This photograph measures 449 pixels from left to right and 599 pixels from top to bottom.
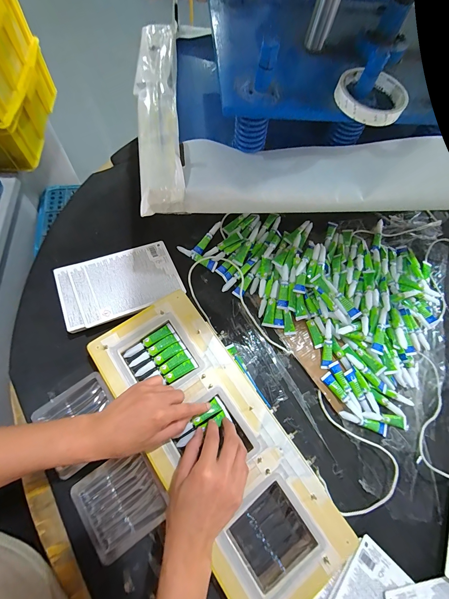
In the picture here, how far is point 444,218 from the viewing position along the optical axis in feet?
1.99

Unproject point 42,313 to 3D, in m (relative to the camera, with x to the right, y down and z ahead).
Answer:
(-0.304, 0.023, 0.455)

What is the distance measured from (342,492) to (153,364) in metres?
0.34

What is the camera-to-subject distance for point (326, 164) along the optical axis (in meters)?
0.39

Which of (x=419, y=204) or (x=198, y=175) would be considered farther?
(x=419, y=204)

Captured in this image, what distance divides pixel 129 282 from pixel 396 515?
21.23 inches

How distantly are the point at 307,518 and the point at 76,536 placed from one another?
0.31 meters

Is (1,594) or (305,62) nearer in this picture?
(1,594)

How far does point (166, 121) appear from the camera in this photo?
1.309 feet

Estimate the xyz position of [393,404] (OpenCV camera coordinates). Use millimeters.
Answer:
(276, 172, 445)

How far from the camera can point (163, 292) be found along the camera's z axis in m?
0.46

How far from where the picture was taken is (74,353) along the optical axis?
43.6cm

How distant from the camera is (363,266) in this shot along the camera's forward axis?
0.51 metres

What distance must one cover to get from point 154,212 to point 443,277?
0.56 m

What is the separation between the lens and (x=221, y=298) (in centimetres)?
49.1

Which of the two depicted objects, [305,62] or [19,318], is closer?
[305,62]

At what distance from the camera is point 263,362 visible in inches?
18.01

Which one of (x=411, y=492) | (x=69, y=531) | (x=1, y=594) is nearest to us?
(x=1, y=594)

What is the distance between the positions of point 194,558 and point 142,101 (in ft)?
1.99

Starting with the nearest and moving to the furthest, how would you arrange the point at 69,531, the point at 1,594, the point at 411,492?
the point at 1,594 < the point at 69,531 < the point at 411,492

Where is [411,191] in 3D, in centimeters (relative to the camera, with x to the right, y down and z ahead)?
(27.2, -15.7, 39.7)

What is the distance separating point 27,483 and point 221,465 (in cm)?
28.1

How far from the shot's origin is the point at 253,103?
13.34 inches
